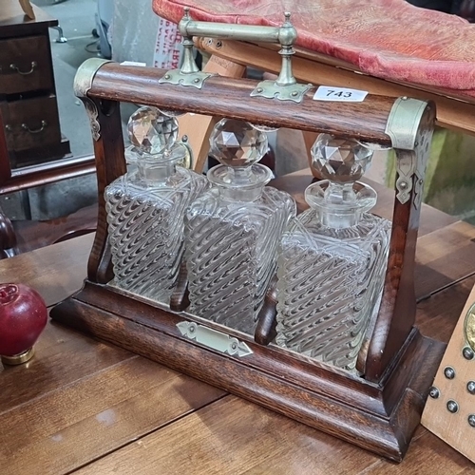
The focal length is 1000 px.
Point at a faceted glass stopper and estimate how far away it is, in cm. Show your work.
Location: (340, 159)
Edge pixels: (312, 151), (369, 166)
Size in pixels = sqrt((369 - 312)^2 + (166 - 151)^2) = 59 px
Real size: about 5.4 cm
Distance = focal length * real size / size in pixels = 1000 * 5.4 / 59 = 91.5 cm
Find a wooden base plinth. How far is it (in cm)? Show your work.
Location: (270, 370)
Edge pixels: (53, 310), (418, 415)
Size in pixels = sqrt((418 - 53)^2 + (415 - 310)^2) = 380 px
Real size: about 37.3 cm
Distance = focal length * real size / size in pixels = 1000 * 37.3 / 380 = 98.2 cm
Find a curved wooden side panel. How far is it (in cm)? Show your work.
Location: (401, 255)
Edge pixels: (378, 380), (429, 103)
Size in pixels = sqrt((429 - 378)^2 + (380 - 103)^2) = 282 px
Real size: about 26.2 cm
Distance = focal length * real size / size in pixels = 1000 * 26.2 / 282 = 92.9 cm
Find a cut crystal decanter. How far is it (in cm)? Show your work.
Location: (332, 259)
Edge pixels: (321, 360), (348, 140)
Size in pixels = sqrt((348 - 321)^2 + (360 - 140)^2) = 222 px
Real size: about 21.3 cm
Distance = focal length * real size / size in pixels = 1000 * 21.3 / 222 = 95.9 cm
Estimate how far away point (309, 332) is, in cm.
98.7
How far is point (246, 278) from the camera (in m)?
1.01
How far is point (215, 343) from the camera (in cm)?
101.9
